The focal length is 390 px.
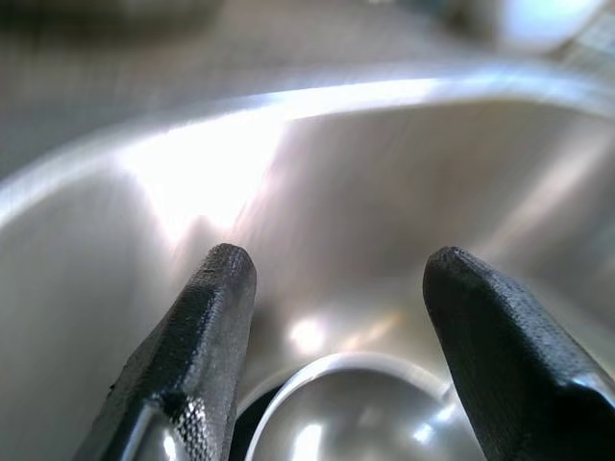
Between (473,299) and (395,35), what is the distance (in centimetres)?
21.6

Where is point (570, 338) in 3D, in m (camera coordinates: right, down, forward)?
(0.044, 0.019, 0.065)

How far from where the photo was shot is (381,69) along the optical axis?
199 mm

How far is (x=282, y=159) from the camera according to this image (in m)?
0.179

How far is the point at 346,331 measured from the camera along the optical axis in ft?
0.979

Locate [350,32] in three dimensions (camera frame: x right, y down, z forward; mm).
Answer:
(25, -114, 227)

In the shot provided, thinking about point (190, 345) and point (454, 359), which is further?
point (454, 359)

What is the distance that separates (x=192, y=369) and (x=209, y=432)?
1.1 cm

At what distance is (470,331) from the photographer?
7.7 cm

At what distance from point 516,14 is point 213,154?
0.298 m

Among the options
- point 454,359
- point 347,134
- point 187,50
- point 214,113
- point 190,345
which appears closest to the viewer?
point 190,345

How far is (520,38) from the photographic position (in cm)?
30.1

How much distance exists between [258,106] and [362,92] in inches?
2.21

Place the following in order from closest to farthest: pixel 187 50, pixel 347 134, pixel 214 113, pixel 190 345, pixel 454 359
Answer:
1. pixel 190 345
2. pixel 454 359
3. pixel 214 113
4. pixel 187 50
5. pixel 347 134

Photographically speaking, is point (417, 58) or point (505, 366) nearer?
point (505, 366)

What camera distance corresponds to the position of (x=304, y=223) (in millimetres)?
220

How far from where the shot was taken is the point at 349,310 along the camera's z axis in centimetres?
30.1

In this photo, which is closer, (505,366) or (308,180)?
(505,366)

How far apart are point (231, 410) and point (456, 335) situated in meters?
0.049

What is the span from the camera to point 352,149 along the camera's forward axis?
204 mm

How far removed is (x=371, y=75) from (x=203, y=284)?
153 mm

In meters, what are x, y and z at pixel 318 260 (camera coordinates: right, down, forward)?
(0.008, 0.023, 0.258)

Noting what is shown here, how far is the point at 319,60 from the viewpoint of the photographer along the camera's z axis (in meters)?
0.189
